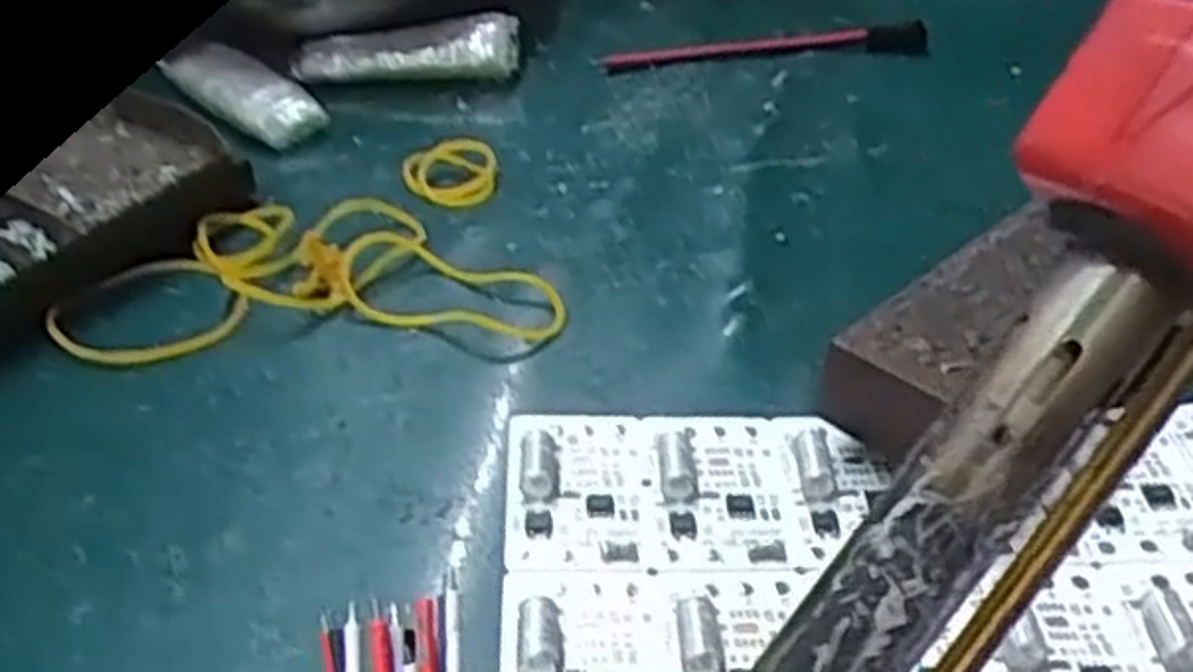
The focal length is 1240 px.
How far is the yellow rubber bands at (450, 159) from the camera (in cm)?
31.7
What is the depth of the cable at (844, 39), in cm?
38.1
